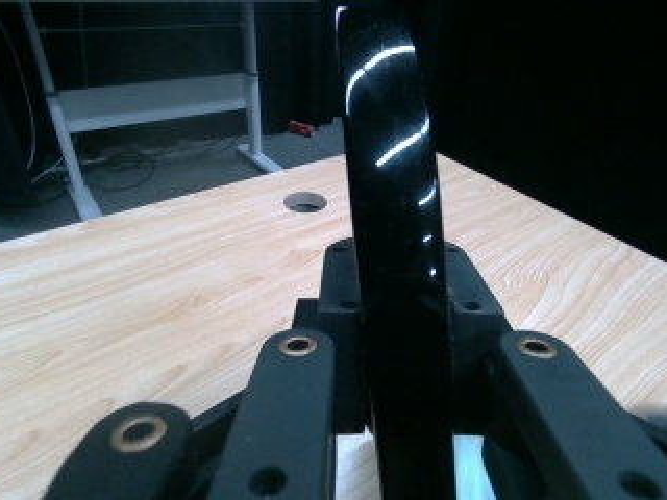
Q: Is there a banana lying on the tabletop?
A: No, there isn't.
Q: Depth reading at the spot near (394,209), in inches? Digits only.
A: 2.7
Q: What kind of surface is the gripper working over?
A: It is over a tabletop with a light wood-grain finish.
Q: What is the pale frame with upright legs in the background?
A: It looks like the frame of a table or desk standing on the floor.
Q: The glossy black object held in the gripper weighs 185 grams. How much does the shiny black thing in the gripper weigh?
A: The glossy black object weighs 185 grams.
